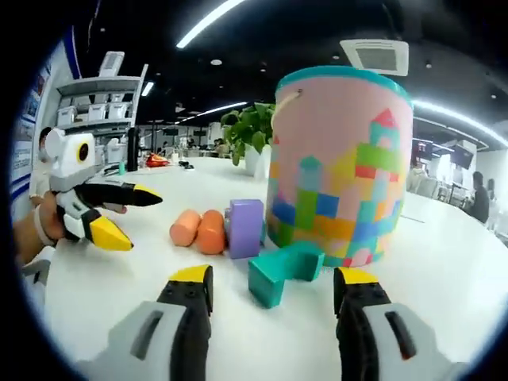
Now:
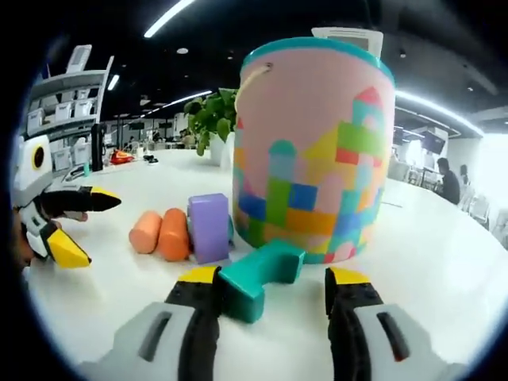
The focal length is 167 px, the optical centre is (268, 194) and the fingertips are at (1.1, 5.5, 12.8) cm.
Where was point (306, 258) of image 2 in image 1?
[326, 260]
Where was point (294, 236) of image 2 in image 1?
[317, 239]
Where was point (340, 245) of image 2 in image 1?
[357, 251]
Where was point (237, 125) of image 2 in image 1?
[274, 141]
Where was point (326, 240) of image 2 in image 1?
[345, 245]
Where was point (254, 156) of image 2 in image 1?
[286, 169]
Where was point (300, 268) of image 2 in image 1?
[320, 268]
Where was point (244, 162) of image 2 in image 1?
[278, 173]
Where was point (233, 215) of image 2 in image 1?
[266, 219]
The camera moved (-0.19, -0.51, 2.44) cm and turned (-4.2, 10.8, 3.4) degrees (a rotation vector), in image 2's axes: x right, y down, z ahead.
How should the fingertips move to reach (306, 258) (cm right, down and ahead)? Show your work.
Same point in image 1: (326, 260)
Lens distortion: too large to triangulate
Depth by eye ≈ 14.3 cm
Right of the camera ≈ 3.6 cm
Down from the camera ≈ 5.9 cm
From the fingertips = (right, down, depth) - fingertips = (3.6, 5.9, 14.3) - (1.1, 5.5, 12.8) = (2.5, 0.4, 1.5) cm
Is that point where the fingertips would close? no
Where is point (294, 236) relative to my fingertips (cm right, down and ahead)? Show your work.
Same point in image 1: (317, 239)
Lens distortion: too large to triangulate
Depth by eye ≈ 13.7 cm
Right of the camera ≈ 2.3 cm
Down from the camera ≈ 3.5 cm
From the fingertips = (right, down, depth) - fingertips = (2.3, 3.5, 13.7) - (1.1, 5.5, 12.8) = (1.2, -2.0, 0.9) cm
Is that point where the fingertips would close? no
